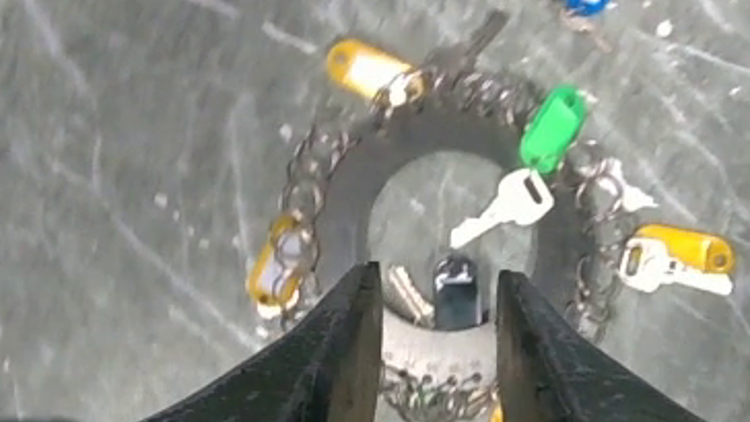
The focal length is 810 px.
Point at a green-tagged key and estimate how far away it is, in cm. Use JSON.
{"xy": [555, 126], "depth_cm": 38.9}
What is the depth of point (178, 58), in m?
0.409
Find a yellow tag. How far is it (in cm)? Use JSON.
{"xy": [361, 66], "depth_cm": 40.4}
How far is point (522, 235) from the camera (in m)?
0.392
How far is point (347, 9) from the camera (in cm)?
41.0
